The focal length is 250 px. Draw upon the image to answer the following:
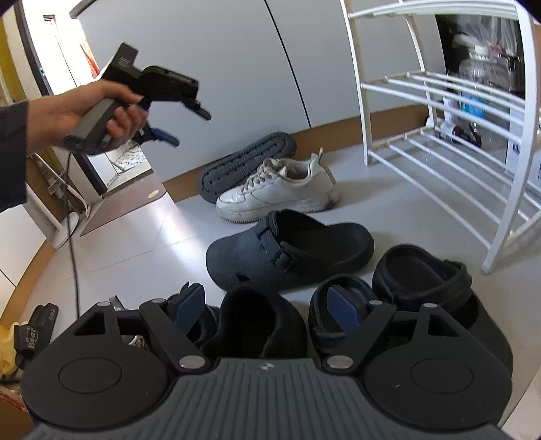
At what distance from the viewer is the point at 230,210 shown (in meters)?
0.58

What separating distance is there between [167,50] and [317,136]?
482 millimetres

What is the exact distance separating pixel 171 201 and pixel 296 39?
2.151 feet

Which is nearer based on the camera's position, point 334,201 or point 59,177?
point 334,201

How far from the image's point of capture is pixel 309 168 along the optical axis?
1.557 feet

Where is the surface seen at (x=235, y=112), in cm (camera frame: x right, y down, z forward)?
(-8.8, -31.2, 61.7)

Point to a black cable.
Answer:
[75,273]

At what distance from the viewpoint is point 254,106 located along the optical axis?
0.61 meters

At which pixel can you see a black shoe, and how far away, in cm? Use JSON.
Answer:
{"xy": [257, 325], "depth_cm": 31.5}

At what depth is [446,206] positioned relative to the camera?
1.158 feet

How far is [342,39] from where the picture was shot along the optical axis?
0.49 metres

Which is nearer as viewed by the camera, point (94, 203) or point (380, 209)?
point (380, 209)

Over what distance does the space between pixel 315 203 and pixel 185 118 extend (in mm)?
426

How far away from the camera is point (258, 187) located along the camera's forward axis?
1.692 ft

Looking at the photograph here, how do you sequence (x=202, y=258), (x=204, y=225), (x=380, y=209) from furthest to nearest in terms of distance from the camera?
1. (x=204, y=225)
2. (x=202, y=258)
3. (x=380, y=209)

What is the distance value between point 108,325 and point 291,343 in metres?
0.22

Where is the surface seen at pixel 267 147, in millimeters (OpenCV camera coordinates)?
(-3, -214, 632)

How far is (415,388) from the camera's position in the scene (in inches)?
1.65

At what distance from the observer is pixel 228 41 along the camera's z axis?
489 mm
